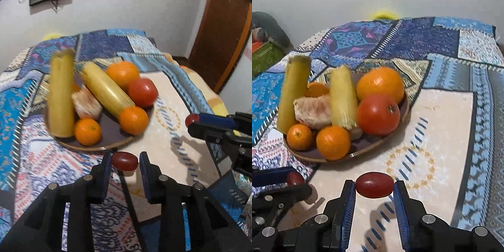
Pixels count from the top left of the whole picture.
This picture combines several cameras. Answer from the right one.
From the lens, the tomato at (378, 115) is about 18 centimetres away.
The tomato at (378, 115) is roughly 5 centimetres across.
The depth of the dark plate at (378, 146) is 21 centimetres.
From the dark plate at (378, 146) to the tomato at (378, 115) it is 5 centimetres.
